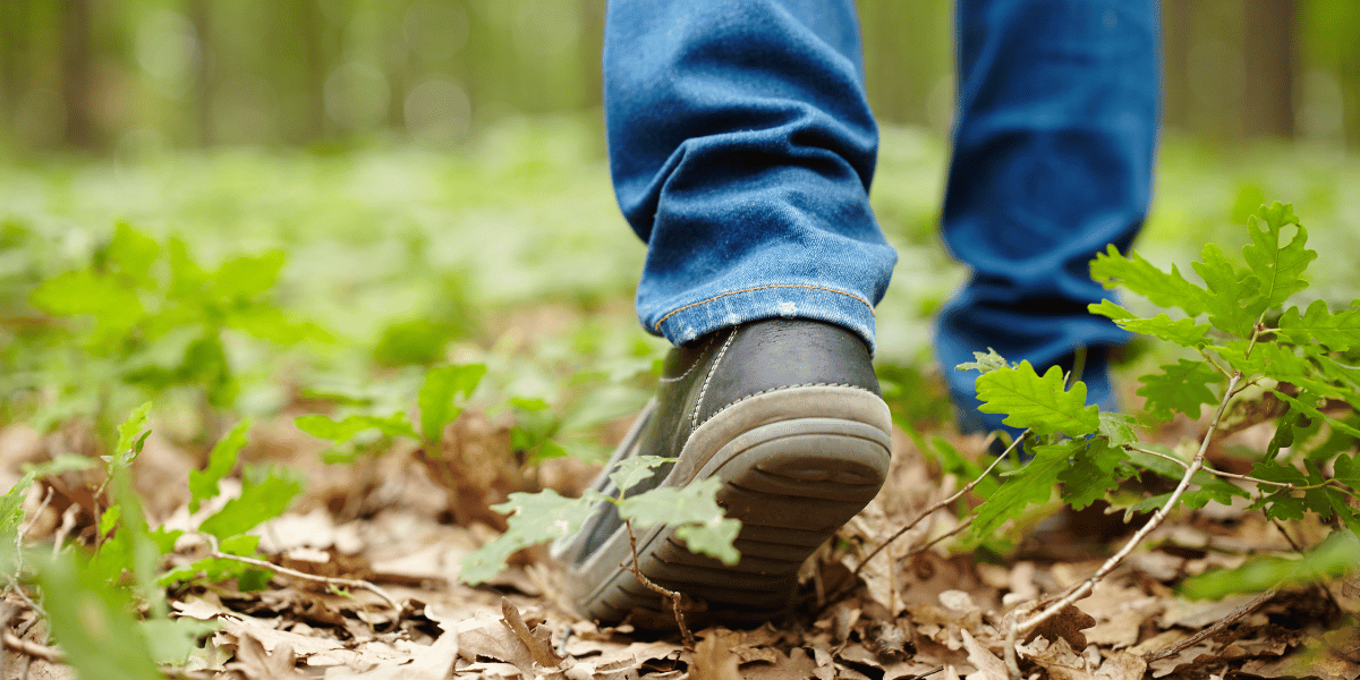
Question: Please give distance of the bare twig at pixel <1138, 533> from the jeans cuff at pixel <766, 307>. No need to be exact.
Answer: 21 centimeters

Question: The dark leather shoe at pixel <763, 464> and the green plant at pixel <155, 321>: distance? No need to be exact.
Answer: 53 centimeters

Question: camera to the green plant at pixel <155, 321> distance pls
No need to be exact.
Answer: 71 centimeters

Question: Nearer to camera: pixel <857, 285>, or the bare twig at pixel <1138, 533>?
Answer: the bare twig at pixel <1138, 533>

Question: camera to the dark leather shoe at pixel <763, 464> distance pls
No need to be exact.
Answer: 42 centimeters

Question: From the camera's viewpoint, is pixel <373, 349> closer in than the jeans cuff at pixel <766, 307>? True or false?
Answer: false

Question: Let me know the depth of pixel <795, 9>. No need to be exact.
Answer: 54 centimeters

